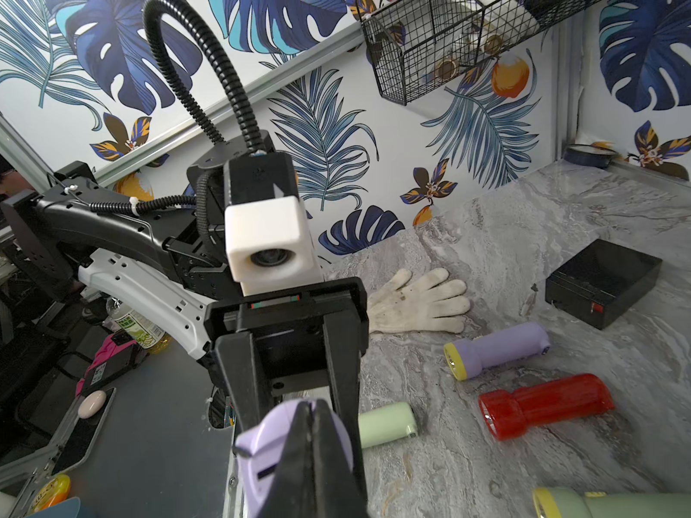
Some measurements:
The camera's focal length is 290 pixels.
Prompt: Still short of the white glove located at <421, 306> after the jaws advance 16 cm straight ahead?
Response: yes

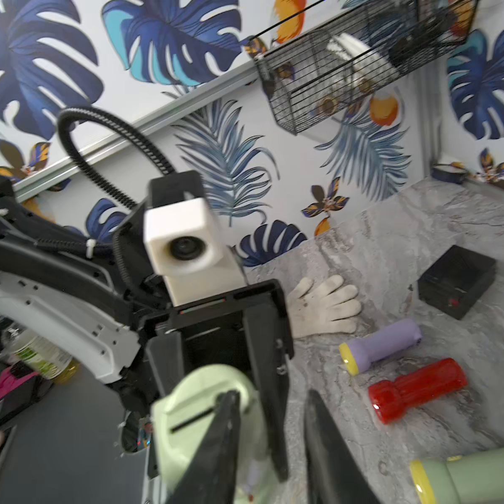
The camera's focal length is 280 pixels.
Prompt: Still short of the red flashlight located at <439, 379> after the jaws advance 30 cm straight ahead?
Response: no

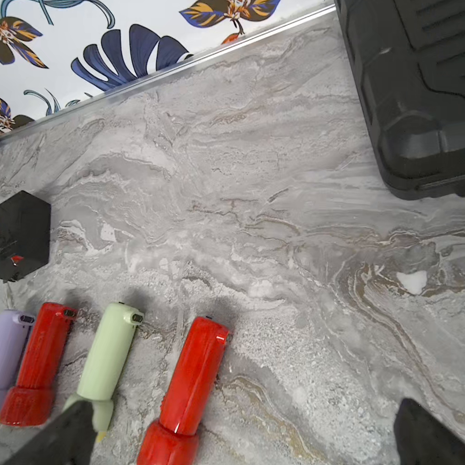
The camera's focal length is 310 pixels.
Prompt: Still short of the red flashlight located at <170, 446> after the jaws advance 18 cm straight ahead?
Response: no

